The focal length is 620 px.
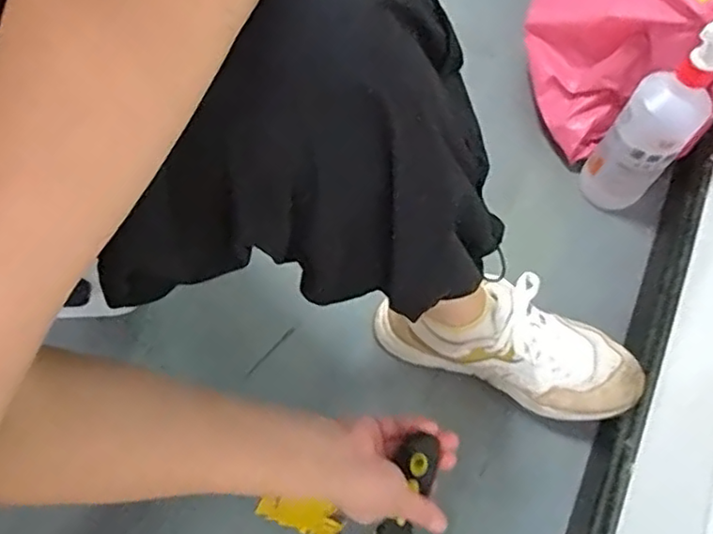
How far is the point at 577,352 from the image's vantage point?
0.594m

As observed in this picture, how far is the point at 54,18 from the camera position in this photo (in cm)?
17.7

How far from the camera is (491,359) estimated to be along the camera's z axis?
1.917 ft

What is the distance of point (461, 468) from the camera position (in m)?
0.632

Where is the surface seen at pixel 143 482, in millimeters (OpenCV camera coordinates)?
(-114, 115, 319)

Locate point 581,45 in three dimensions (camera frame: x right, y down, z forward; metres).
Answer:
(0.256, -0.254, 0.754)

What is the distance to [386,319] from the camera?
641mm

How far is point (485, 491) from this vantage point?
2.066 feet

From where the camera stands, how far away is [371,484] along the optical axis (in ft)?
1.373

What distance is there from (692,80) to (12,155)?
0.629 m

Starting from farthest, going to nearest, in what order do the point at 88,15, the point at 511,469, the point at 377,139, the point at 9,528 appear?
1. the point at 511,469
2. the point at 9,528
3. the point at 377,139
4. the point at 88,15

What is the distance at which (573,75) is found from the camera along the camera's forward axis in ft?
2.526

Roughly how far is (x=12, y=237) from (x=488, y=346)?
1.486ft

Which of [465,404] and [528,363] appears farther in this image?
[465,404]

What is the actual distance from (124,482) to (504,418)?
434mm

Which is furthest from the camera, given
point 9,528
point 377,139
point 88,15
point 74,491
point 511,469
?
point 511,469

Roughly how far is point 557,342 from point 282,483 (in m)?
0.323

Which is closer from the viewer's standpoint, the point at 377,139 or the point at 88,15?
the point at 88,15

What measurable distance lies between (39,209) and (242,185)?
0.280ft

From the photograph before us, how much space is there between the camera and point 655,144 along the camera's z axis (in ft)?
2.213

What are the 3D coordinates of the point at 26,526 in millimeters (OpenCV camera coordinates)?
(-297, 235, 530)

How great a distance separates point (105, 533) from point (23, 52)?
496 mm

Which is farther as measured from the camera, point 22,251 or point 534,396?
point 534,396
